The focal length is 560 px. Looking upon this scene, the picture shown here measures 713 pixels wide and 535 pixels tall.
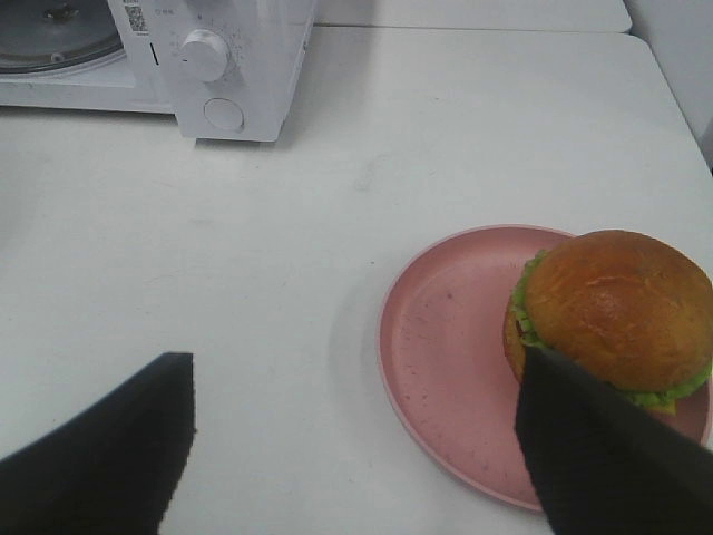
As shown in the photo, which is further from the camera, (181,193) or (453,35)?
(453,35)

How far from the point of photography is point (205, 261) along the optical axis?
456 millimetres

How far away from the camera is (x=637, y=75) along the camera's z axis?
627mm

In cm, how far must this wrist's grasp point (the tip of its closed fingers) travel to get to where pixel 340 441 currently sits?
25.8

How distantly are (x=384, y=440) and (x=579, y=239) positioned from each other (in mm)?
177

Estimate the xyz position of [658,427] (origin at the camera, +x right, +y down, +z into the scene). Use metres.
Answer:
(0.047, 0.028, 0.087)

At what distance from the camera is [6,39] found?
571 mm

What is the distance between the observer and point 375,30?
27.18 inches

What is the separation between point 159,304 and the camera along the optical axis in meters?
0.429

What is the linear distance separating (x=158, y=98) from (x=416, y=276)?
298 millimetres

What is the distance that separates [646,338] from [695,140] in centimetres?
34.6

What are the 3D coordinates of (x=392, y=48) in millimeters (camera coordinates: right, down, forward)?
(42, -235, 664)

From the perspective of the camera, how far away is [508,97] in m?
0.599

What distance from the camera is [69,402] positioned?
378 millimetres

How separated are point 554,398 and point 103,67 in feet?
1.851

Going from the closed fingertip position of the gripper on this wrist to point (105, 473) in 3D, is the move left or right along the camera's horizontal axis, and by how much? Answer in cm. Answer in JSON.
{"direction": "left", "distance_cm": 3.6}

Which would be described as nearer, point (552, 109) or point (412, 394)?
point (412, 394)

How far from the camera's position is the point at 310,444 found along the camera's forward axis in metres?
0.359

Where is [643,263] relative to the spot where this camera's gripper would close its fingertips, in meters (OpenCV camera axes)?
(0.160, -0.021, 0.193)

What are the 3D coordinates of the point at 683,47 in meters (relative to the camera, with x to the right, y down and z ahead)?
(0.345, -0.210, 0.594)

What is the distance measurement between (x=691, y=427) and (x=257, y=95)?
0.404 m

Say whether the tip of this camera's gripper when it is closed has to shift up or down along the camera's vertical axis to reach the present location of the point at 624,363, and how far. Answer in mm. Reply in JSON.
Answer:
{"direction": "down", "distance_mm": 33}

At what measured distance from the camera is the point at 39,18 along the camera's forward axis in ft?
1.954

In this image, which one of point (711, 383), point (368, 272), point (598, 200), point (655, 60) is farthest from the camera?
point (655, 60)

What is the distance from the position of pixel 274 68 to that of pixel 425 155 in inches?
6.38

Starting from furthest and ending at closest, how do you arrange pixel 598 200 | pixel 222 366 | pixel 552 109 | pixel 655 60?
pixel 655 60 > pixel 552 109 > pixel 598 200 > pixel 222 366

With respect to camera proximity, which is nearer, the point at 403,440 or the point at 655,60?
the point at 403,440
